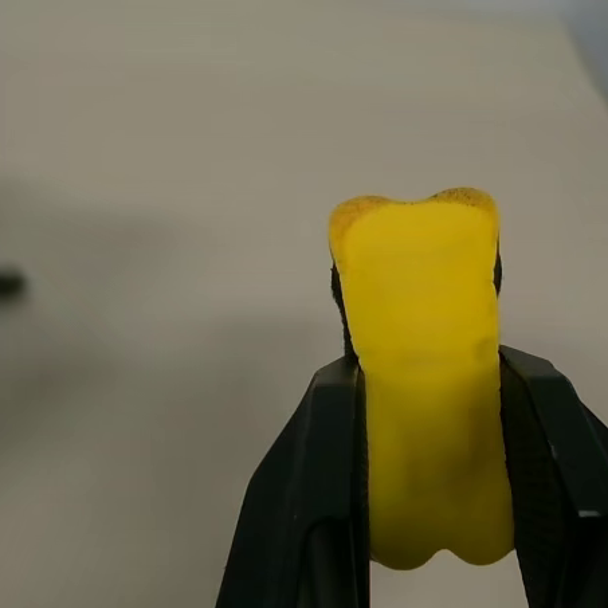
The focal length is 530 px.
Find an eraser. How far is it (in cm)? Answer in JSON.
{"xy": [427, 389], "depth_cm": 8.6}
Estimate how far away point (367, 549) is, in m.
0.07
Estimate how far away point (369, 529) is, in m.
0.08
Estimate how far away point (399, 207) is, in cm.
9.6
